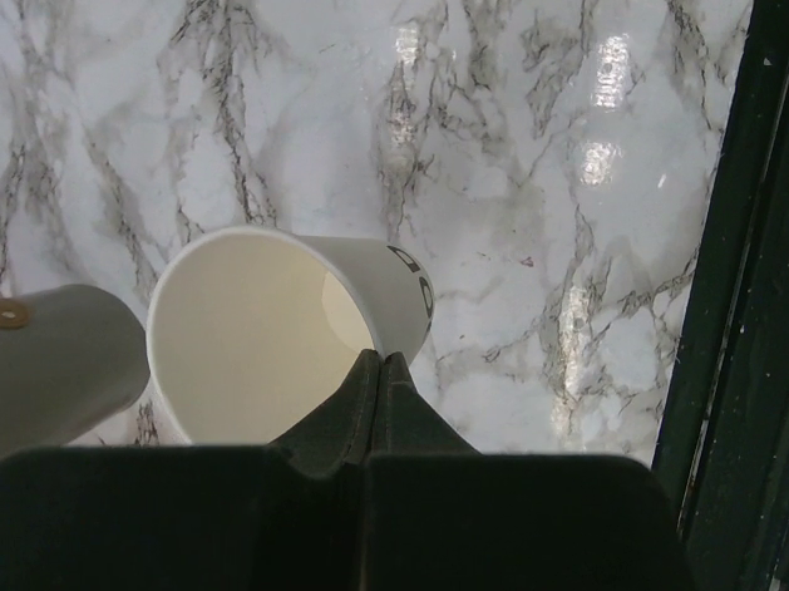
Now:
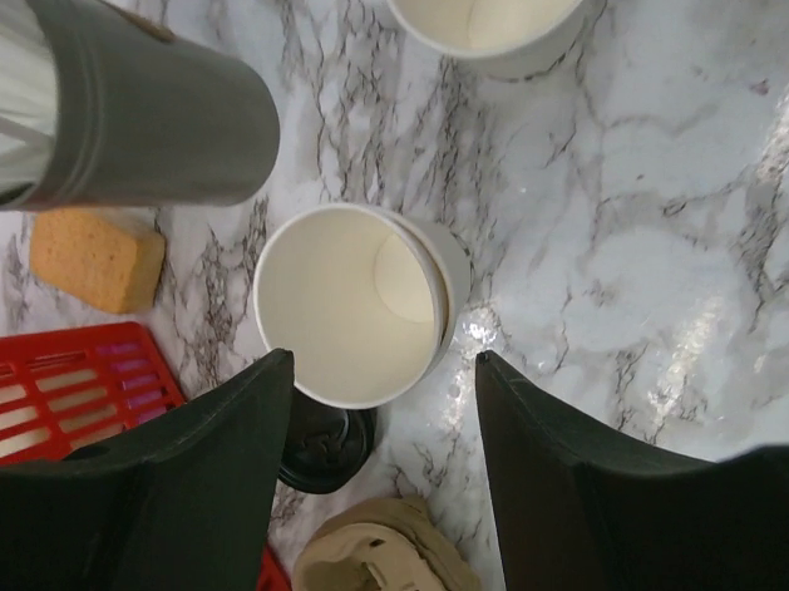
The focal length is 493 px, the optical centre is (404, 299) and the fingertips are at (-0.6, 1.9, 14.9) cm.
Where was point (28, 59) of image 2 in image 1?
out of view
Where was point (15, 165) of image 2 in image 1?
out of view
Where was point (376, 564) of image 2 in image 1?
out of view
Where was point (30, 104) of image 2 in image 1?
out of view
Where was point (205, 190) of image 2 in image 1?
[90, 421]
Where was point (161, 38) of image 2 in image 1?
[16, 327]
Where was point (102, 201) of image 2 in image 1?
out of view
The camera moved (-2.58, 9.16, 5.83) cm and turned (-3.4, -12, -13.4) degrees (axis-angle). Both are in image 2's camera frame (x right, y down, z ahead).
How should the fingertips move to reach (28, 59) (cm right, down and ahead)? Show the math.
Same point in image 1: out of view, so can't triangulate
Estimated depth ≈ 19.0 cm
Right of the camera ≈ -14.7 cm
Down from the camera ≈ -9.4 cm
From the fingertips = (right, down, depth) - fingertips = (-14.7, -9.4, 19.0) - (-0.6, 1.9, 14.9) = (-14.1, -11.3, 4.1) cm
Would the fingertips close on that exact spot? no
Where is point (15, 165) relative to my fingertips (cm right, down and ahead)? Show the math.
Same point in image 1: out of view, so can't triangulate
Estimated depth ≈ 20.6 cm
Right of the camera ≈ -16.5 cm
Down from the camera ≈ -5.7 cm
From the fingertips = (right, down, depth) - fingertips = (-16.5, -5.7, 20.6) - (-0.6, 1.9, 14.9) = (-15.9, -7.6, 5.7) cm
Would the fingertips close on that exact spot? no
